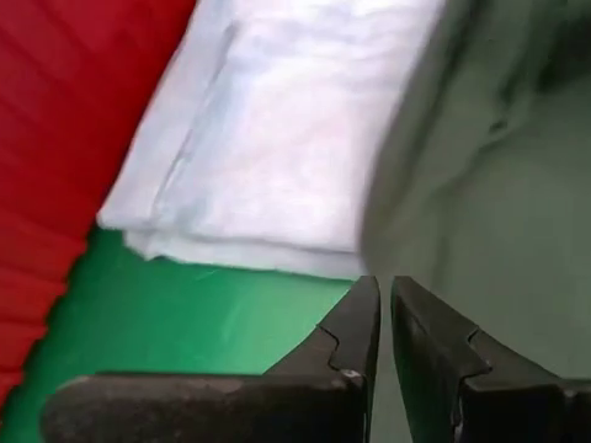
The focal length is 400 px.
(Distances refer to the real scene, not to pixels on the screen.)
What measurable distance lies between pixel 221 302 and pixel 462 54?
22.3 centimetres

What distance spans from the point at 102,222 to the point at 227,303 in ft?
0.308

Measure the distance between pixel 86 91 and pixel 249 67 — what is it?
0.104 m

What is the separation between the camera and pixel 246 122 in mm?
263

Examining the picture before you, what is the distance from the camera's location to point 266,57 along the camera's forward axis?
281 mm

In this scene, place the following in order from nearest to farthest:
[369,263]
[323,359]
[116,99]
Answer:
1. [323,359]
2. [369,263]
3. [116,99]

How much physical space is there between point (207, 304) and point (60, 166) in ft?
0.416

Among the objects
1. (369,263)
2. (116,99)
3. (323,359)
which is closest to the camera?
(323,359)

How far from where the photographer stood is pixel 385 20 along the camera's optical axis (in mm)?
268

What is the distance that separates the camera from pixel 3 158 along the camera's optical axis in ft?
0.756

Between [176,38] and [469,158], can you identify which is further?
[176,38]

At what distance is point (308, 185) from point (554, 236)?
14.4cm

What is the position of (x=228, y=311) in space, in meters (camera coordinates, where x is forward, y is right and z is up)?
(0.273, -0.044, -0.061)

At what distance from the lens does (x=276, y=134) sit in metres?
0.255

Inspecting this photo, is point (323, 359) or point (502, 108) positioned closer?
point (323, 359)

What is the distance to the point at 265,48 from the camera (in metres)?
0.283

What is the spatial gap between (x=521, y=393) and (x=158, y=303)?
28.2 centimetres

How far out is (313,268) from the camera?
0.834ft

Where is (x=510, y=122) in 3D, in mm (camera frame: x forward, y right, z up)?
(230, 130, 60)

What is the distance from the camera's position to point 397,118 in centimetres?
23.2

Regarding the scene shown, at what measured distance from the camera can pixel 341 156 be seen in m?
0.239

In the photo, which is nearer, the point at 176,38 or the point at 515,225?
the point at 515,225

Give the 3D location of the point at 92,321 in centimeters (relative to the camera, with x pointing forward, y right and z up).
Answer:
(30.0, -14.5, -7.2)
